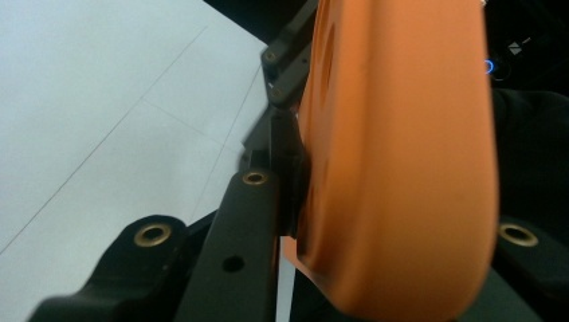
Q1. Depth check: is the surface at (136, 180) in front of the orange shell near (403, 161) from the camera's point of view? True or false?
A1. False

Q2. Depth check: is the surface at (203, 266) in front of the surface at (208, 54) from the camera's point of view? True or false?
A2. True

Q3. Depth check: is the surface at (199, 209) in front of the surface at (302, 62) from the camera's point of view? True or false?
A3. False

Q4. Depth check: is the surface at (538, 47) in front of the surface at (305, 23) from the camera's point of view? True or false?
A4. False

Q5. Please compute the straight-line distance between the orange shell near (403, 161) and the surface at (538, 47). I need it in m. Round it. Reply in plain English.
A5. Straight line: 1.32 meters.

